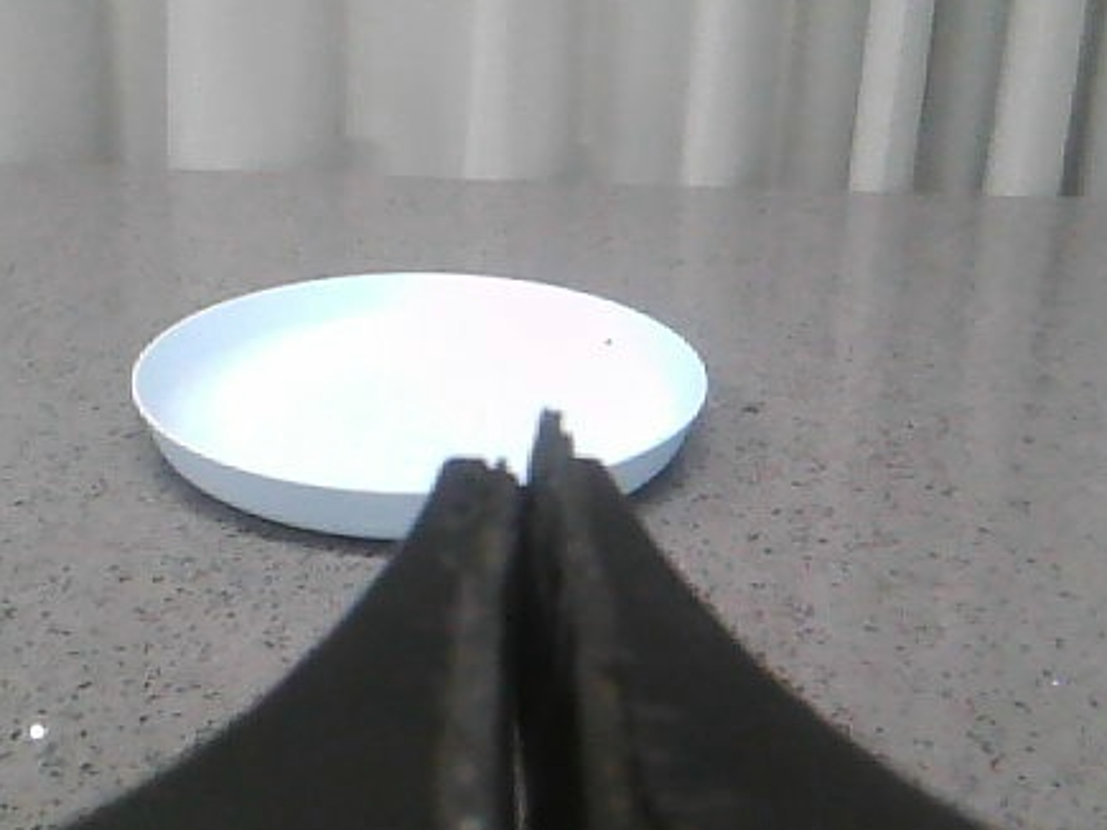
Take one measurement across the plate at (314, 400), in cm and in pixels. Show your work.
Physical span ≈ 17.3 cm
Edges: (136, 404), (701, 404)
Span in the image = 701 − 136 = 565 px
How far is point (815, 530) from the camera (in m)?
0.36
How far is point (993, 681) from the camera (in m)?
0.29
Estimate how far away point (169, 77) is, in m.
0.75
